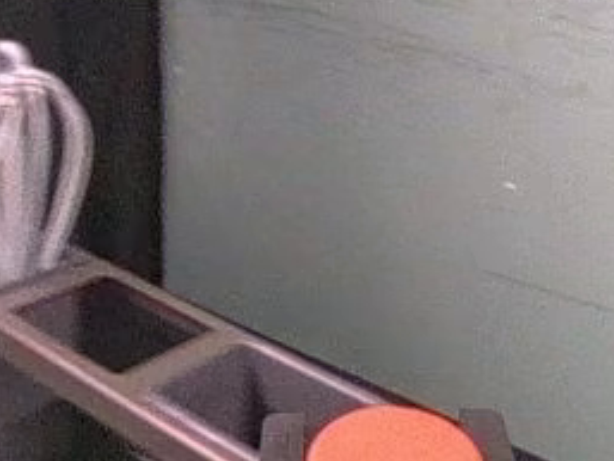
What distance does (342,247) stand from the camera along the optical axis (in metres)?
0.993

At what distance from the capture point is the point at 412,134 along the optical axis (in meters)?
0.899

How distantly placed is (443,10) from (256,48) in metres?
0.226

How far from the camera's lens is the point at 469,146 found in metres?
0.866

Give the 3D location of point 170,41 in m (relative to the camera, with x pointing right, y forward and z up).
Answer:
(-0.154, 1.049, 0.214)

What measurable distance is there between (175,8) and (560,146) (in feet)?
1.506

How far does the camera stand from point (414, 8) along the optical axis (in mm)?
853

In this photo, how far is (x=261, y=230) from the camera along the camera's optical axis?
3.459 ft

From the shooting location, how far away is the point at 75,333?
35.0 centimetres

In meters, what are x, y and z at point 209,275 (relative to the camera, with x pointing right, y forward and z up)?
(-0.115, 1.128, -0.051)

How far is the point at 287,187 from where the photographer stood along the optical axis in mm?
1013

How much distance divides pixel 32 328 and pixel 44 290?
0.093ft

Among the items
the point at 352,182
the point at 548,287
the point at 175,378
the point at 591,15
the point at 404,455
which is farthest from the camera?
the point at 352,182

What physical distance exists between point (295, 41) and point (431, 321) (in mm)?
312

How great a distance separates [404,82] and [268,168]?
0.667ft

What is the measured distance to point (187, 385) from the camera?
32.2cm

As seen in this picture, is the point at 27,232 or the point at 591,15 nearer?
the point at 27,232

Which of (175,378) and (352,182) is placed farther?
(352,182)

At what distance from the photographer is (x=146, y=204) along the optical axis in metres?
1.112

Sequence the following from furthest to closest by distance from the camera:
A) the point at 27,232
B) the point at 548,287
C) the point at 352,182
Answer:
the point at 352,182 > the point at 548,287 > the point at 27,232

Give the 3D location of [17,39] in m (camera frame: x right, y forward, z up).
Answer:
(-0.306, 0.981, 0.203)

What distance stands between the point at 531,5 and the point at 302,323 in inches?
17.55
